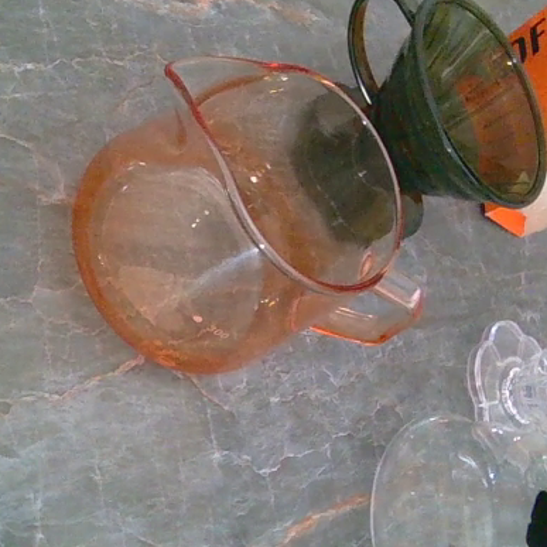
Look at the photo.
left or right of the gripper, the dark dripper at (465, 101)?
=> Right
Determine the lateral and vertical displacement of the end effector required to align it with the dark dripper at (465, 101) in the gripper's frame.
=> Right 4.4 inches / up 1.8 inches
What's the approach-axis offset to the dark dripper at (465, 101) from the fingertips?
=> About 9.7 inches
